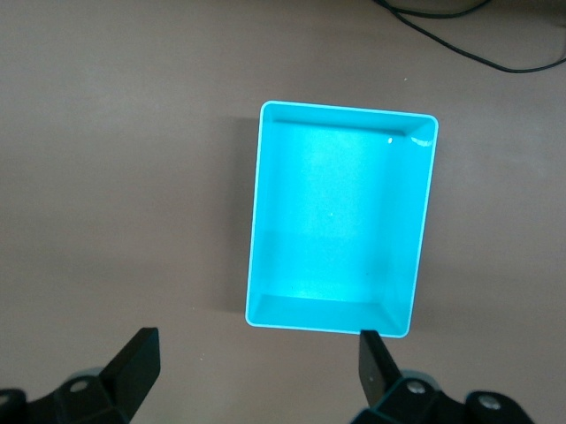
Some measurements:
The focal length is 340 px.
Query: left/right distance from the fingertips to the turquoise bin located at (336,221)
(Unit: millimeters) No need to be exact. Return JSON. Use signs: + is right.
Result: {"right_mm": 101}
Query: The turquoise bin located at (336,221) is how far from the camera, in millimeters? No need to be exact. Return JSON.
Result: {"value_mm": 576}
